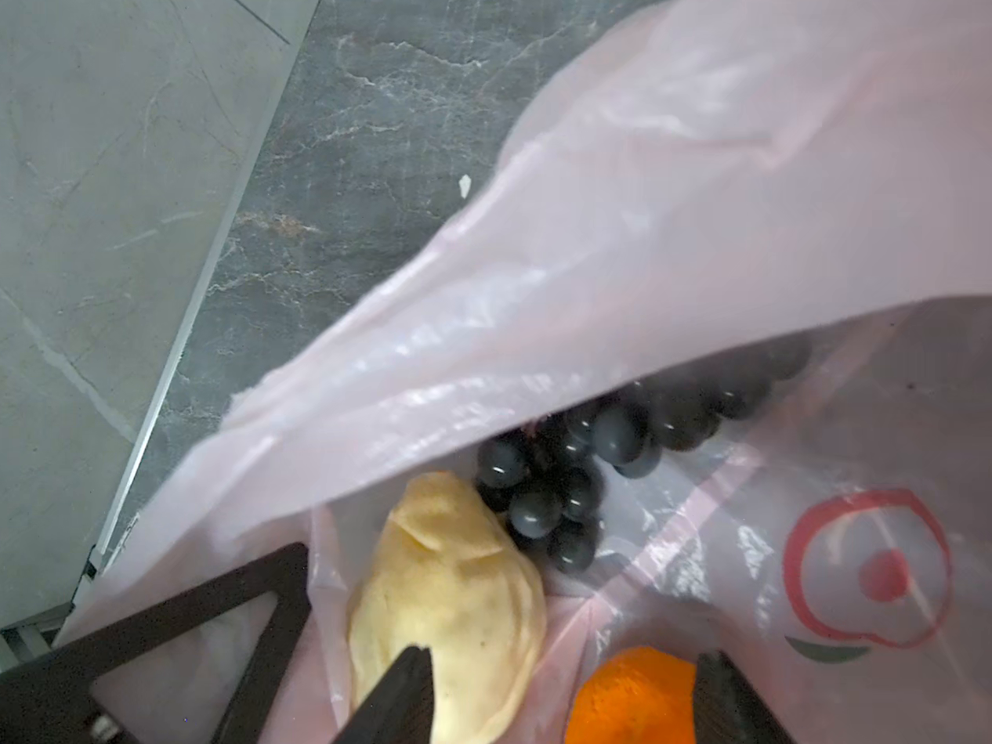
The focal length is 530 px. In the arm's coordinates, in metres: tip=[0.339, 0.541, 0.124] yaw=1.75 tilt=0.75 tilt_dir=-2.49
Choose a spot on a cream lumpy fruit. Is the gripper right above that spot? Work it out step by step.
Cream lumpy fruit: at (450, 616)
Going straight down, the gripper lands at: (673, 572)
Error right in the image ≈ -0.058 m
Error up in the image ≈ -0.007 m
Image right, in the arm's axes = (cos(yaw), sin(yaw)) = (cos(1.75), sin(1.75)) = (-0.178, 0.984)
Image up, in the arm's axes = (-sin(yaw), cos(yaw)) = (-0.984, -0.178)
Move = error right · image right + error up · image up = -0.058 · (-0.178, 0.984) + (-0.007) · (-0.984, -0.178) = (0.017, -0.056) m
Goal = tip + move = (0.339, 0.541) + (0.017, -0.056) = (0.356, 0.485) m
Distance to move = √(0.017² + (-0.056)²) = 0.059 m
Lined up (within 0.02 m)? 0.059 ≥ 0.02, so no
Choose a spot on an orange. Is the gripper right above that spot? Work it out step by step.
Orange: at (618, 706)
Going straight down, the gripper lands at: (673, 572)
Error right in the image ≈ -0.013 m
Error up in the image ≈ -0.034 m
Image right, in the arm's axes = (cos(yaw), sin(yaw)) = (cos(1.75), sin(1.75)) = (-0.178, 0.984)
Image up, in the arm's axes = (-sin(yaw), cos(yaw)) = (-0.984, -0.178)
Move = error right · image right + error up · image up = -0.013 · (-0.178, 0.984) + (-0.034) · (-0.984, -0.178) = (0.036, -0.007) m
Goal = tip + move = (0.339, 0.541) + (0.036, -0.007) = (0.375, 0.534) m
Distance to move = √(0.036² + (-0.007)²) = 0.037 m
Lined up (within 0.02 m)? 0.037 ≥ 0.02, so no
